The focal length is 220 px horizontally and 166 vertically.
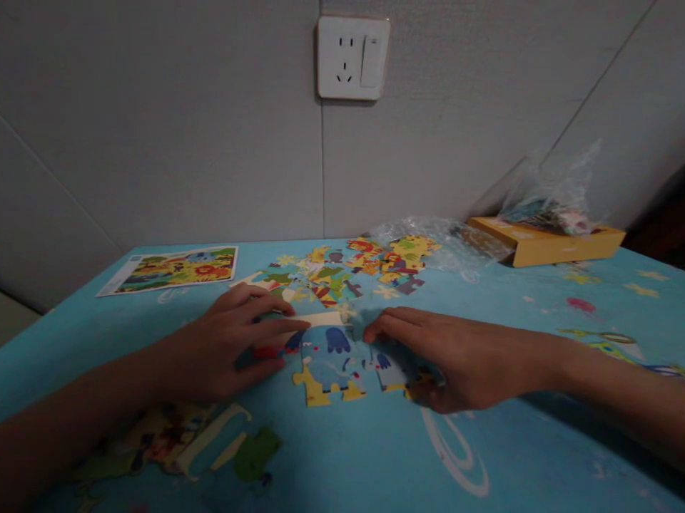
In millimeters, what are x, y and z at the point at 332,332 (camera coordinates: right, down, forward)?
(-12, 117, 257)

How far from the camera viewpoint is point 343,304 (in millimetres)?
299

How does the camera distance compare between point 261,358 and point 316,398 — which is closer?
point 316,398

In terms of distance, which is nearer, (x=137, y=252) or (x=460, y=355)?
(x=460, y=355)

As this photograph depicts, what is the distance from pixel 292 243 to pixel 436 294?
29.3 centimetres

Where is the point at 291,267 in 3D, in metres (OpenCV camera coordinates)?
(-0.088, 0.026, 0.373)

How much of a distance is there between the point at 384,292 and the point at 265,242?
28.0 cm

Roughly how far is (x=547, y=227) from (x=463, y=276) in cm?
20.0

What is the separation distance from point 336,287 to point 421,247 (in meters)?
0.19

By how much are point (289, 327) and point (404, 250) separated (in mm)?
268

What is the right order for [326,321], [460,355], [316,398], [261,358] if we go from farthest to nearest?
[326,321] → [261,358] → [316,398] → [460,355]

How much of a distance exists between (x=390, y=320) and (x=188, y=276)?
31.6cm

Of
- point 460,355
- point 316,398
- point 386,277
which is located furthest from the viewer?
point 386,277

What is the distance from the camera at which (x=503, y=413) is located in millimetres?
195

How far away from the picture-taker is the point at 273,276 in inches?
13.62

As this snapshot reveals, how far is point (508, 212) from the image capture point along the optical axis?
43.3 cm

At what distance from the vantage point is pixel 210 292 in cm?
31.1

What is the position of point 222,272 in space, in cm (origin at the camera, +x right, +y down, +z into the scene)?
(-19.6, 3.4, 35.2)

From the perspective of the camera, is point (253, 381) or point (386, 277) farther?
point (386, 277)

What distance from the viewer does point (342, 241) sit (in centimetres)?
46.0

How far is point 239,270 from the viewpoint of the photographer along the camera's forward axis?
14.18 inches

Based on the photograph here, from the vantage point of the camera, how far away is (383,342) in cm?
24.8

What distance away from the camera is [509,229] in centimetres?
41.2
